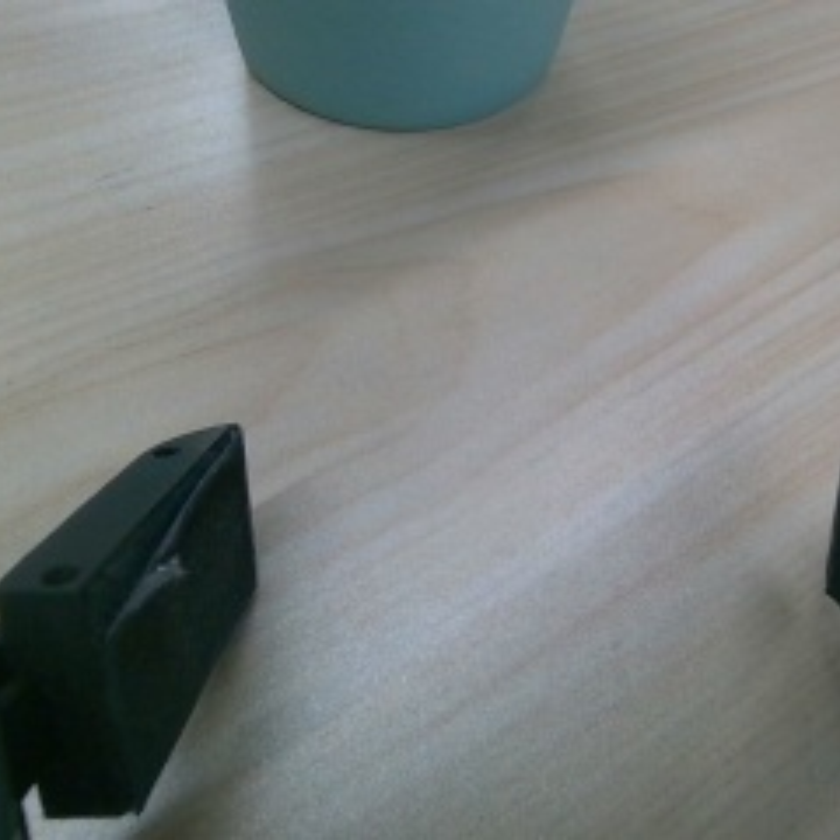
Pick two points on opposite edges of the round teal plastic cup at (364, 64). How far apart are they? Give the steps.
True size ≈ 6.0 cm
Opposite edges: (250, 64), (547, 64)
Apparent size = 547 - 250 = 297 px
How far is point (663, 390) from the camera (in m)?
0.13
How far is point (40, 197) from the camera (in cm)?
13.5
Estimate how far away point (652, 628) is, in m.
0.11
